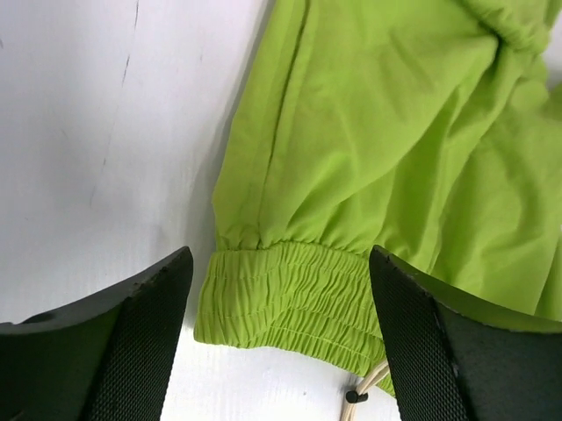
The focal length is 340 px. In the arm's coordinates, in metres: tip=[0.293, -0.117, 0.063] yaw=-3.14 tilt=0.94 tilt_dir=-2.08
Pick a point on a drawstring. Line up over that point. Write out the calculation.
Drawstring: pixel (354, 396)
Going straight down, the gripper lands at: (241, 244)
Offset right in the picture ≈ 0.104 m
Offset up in the picture ≈ -0.134 m
Picture right, in the arm's axes = (cos(yaw), sin(yaw)) = (cos(-3.14), sin(-3.14)) = (-1.000, -0.002)
Picture up, in the arm's axes = (-sin(yaw), cos(yaw)) = (0.002, -1.000)
Move = offset right × picture right + offset up × picture up = 0.104 × (-1.000, -0.002) + (-0.134) × (0.002, -1.000) = (-0.104, 0.134) m
New position = tip + move = (0.293, -0.117) + (-0.104, 0.134) = (0.189, 0.017) m
Distance to move = √((-0.104)² + 0.134²) = 0.170 m
Lined up before the move (within 0.02 m)? 0.170 ≥ 0.02, so no
